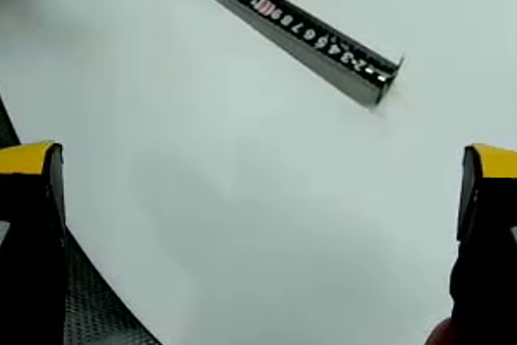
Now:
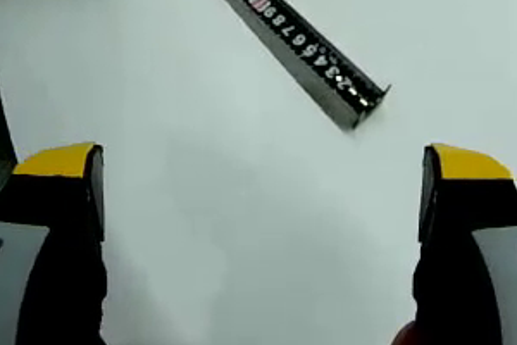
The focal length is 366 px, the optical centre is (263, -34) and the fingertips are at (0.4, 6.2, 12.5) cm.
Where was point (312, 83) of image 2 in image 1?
[330, 70]
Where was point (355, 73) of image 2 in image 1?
[368, 54]
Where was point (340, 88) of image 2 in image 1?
[357, 70]
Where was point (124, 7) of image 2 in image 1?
[128, 29]
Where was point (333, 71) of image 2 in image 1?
[347, 56]
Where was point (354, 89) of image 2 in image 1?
[370, 68]
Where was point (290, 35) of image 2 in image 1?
[300, 31]
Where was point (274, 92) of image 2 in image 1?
[289, 84]
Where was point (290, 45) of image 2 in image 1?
[303, 40]
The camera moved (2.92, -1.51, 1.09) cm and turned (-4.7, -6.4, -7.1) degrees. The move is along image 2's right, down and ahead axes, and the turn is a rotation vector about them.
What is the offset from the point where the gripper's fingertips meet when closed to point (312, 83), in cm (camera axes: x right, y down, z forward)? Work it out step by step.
Same point in image 1: (330, 70)
Lens distortion: small
Without the rotation = (330, 70) rotated by (4.7, 6.4, 7.1) degrees = (360, 50)
Shift in x = 360 - 312 = 48 px
Pixels from centre = 360 - 263 = 97 px
Depth = (focal length * move right - pixels from centre * move ahead) / shift = (366 * 2.92 - 97 * 1.09) / 48 = (1068.72 - 105.73) / 48 = 962.99 / 48 = 20.1 cm
Right of the camera ~ 2.9 cm
Down from the camera ~ 6.7 cm
Offset = (right, down, depth) - fingertips = (2.9, 6.7, 20.1) - (0.4, 6.2, 12.5) = (2.5, 0.5, 7.6) cm
Between the fingers? no
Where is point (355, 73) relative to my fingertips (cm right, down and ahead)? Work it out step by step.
Same point in image 1: (368, 54)
Lens distortion: small
Without the rotation = (368, 54) rotated by (4.7, 6.4, 7.1) degrees = (401, 41)
Shift in x = 401 - 355 = 46 px
Pixels from centre = 401 - 263 = 138 px
Depth = (focal length * move right - pixels from centre * move ahead) / shift = (366 * 2.92 - 138 * 1.09) / 46 = (1068.72 - 150.42) / 46 = 918.3 / 46 = 20.0 cm
Right of the camera ~ 5.4 cm
Down from the camera ~ 6.2 cm
Offset = (right, down, depth) - fingertips = (5.4, 6.2, 20.0) - (0.4, 6.2, 12.5) = (5.0, 0.0, 7.5) cm
Between the fingers? no
